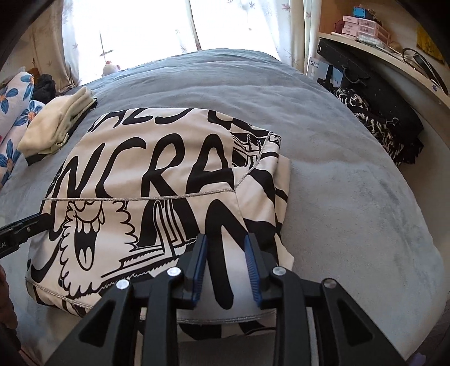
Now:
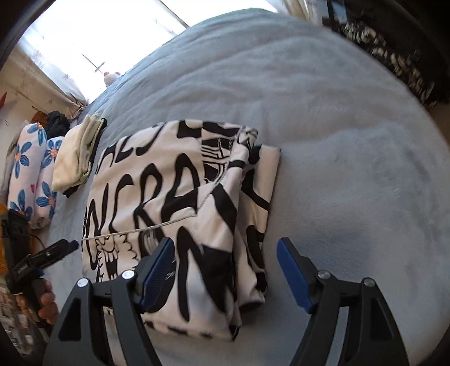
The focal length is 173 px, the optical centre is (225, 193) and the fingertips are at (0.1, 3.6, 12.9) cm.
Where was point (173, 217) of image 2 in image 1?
[204, 189]
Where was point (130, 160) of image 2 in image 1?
[146, 126]
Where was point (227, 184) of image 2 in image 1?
[267, 169]
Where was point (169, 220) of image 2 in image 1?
[199, 191]
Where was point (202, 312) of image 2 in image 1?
[249, 292]
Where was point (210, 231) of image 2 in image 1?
[255, 206]
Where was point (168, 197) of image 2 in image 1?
[194, 169]
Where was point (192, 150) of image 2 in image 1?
[225, 134]
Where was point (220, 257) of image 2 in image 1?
[267, 229]
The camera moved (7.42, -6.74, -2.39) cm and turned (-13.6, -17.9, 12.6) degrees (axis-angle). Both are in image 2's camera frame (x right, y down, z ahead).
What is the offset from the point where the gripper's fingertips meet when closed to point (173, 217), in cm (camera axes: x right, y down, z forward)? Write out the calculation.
Same point in image 1: (204, 189)
Lens distortion: small
Without the rotation = (204, 189) rotated by (13.6, 17.9, -12.6) degrees = (253, 145)
Disparity in x = 253 − 173 = 80 px
Pixels from centre = 253 − 225 = 28 px
Depth = (focal length × move right − pixels from centre × move ahead) ÷ disparity = (173 × 7.42 − 28 × (-2.39)) ÷ 80 = (1283.66 − (-66.92)) ÷ 80 = 1350.58 ÷ 80 = 16.9 cm
Right of the camera ≈ -5.3 cm
Down from the camera ≈ 2.4 cm
From the fingertips = (right, down, depth) − fingertips = (-5.3, 2.4, 16.9) − (0.1, 3.6, 12.9) = (-5.4, -1.2, 4.0) cm
Would the fingertips close on that exact spot? no
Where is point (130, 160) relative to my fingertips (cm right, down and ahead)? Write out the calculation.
Same point in image 1: (146, 126)
Lens distortion: large, but it mostly cancels out here
Without the rotation = (146, 126) rotated by (13.6, 17.9, -12.6) degrees = (183, 98)
Disparity in y = 98 − 160 = -62 px
Pixels from centre = 98 − 193 = -95 px
Depth = (focal length × move down − pixels from centre × move ahead) ÷ disparity = (173 × (-6.74) − (-95) × (-2.39)) ÷ (-62) = (-1166.02 − 227.05) ÷ (-62) = -1393.07 ÷ (-62) = 22.5 cm
Right of the camera ≈ -14.0 cm
Down from the camera ≈ -4.9 cm
From the fingertips = (right, down, depth) − fingertips = (-14.0, -4.9, 22.5) − (0.1, 3.6, 12.9) = (-14.1, -8.5, 9.6) cm
Would the fingertips close on that exact spot? no
